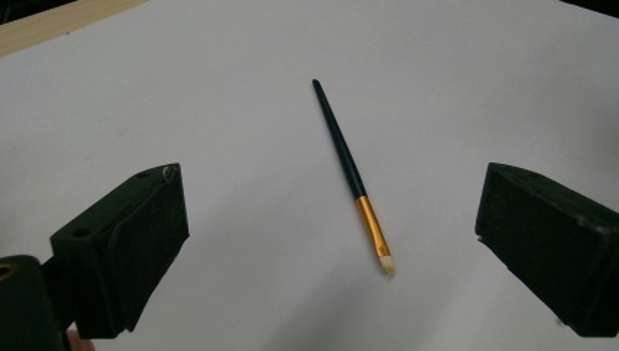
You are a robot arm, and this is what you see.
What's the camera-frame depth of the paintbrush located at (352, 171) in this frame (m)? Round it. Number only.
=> 0.19
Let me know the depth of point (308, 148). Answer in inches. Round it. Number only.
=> 8
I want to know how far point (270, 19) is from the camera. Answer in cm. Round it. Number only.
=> 30
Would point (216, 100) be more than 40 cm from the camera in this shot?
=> No.
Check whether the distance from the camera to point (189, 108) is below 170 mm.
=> No.
